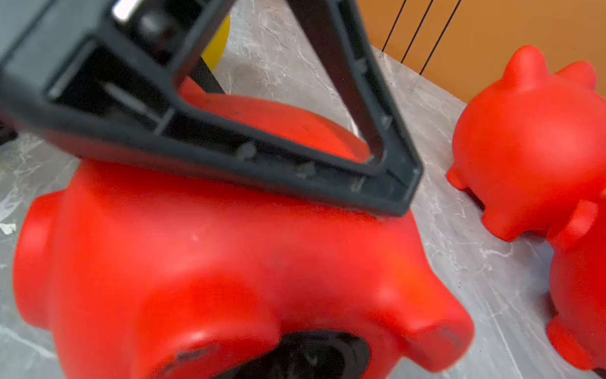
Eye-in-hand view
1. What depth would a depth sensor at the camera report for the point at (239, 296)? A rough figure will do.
approx. 61 mm
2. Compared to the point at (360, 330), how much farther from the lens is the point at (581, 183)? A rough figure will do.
approx. 142 mm
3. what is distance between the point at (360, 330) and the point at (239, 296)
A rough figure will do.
approx. 35 mm
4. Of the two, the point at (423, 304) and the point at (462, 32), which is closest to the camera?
the point at (423, 304)
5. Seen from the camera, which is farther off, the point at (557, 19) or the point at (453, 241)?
the point at (557, 19)
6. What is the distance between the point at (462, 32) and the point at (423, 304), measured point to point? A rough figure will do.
approx. 484 mm
